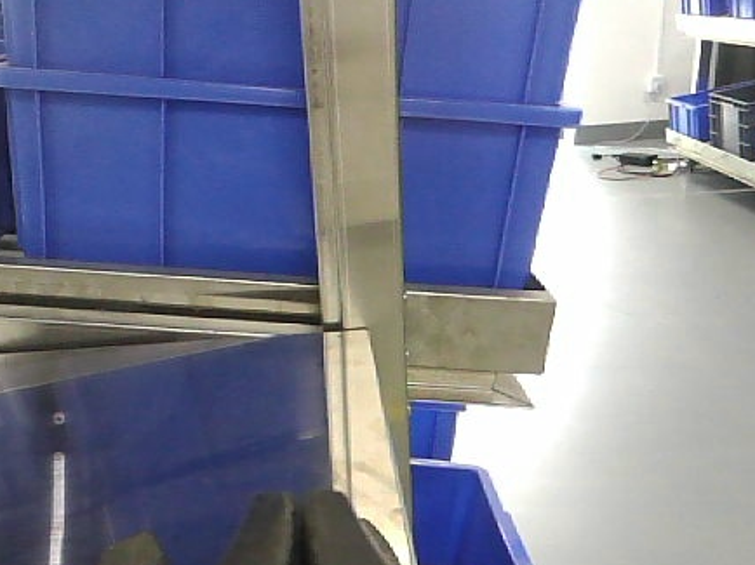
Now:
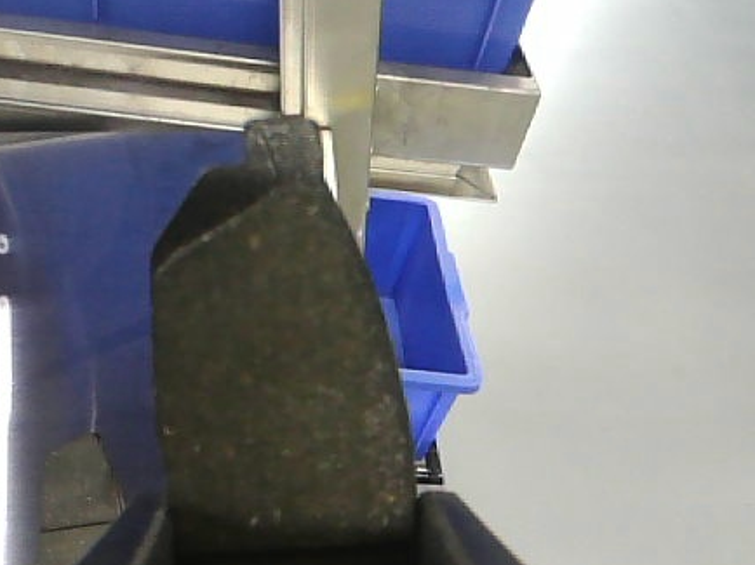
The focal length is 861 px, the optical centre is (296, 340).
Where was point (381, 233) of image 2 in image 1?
[435, 501]
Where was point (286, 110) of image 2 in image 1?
[326, 320]
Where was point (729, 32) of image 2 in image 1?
out of view
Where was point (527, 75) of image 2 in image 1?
[542, 289]
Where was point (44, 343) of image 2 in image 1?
[103, 481]
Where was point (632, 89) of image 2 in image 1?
[670, 390]
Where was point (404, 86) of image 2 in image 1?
[431, 299]
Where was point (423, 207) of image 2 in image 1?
[473, 472]
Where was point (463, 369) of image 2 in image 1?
out of view
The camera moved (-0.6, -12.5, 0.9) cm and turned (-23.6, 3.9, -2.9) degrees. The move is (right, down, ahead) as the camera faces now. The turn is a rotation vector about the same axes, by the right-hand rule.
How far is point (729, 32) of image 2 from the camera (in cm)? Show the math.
Same point in image 1: out of view, so can't triangulate
Depth ≈ 243.5 cm
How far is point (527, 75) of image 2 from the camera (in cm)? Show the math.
Same point in image 1: (542, 289)
Lens distortion: small
Without the rotation = (542, 289) rotated by (23.6, -3.9, 2.9) degrees = (516, -81)
Parallax in y = -81 − 75 = -156 px
Pixels from centre = -81 − 340 = -421 px
Depth = (focal length × move down − pixels from centre × move ahead) ÷ parallax = (861 × (-12.5) − (-421) × 0.9) ÷ (-156) = (-10762.5 − (-378.9)) ÷ (-156) = -10383.6 ÷ (-156) = 66.6 cm
